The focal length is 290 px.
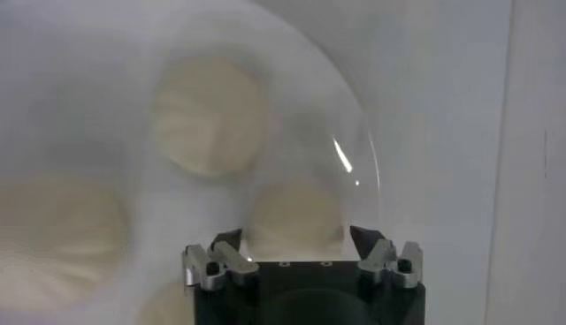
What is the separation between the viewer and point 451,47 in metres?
0.303

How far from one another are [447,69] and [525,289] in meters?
0.288

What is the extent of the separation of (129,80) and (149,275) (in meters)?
0.134

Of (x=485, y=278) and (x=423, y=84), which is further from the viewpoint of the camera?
(x=485, y=278)

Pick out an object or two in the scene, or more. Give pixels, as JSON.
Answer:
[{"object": "bun", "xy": [296, 217]}]

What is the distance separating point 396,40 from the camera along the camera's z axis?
277 millimetres

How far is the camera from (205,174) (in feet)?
0.704

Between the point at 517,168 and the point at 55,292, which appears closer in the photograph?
the point at 55,292

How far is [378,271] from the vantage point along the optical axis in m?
0.150

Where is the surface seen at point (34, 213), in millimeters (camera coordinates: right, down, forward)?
(-151, 27, 173)

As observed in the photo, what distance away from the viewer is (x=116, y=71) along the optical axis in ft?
0.615

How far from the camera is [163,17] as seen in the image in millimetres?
188

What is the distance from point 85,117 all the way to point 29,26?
0.054 meters

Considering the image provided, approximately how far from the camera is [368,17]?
26.4 cm

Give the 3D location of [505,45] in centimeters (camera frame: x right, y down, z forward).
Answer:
(25.3, -14.1, 33.2)

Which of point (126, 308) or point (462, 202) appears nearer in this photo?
point (126, 308)

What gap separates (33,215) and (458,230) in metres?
0.374

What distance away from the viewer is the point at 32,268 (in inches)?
6.70
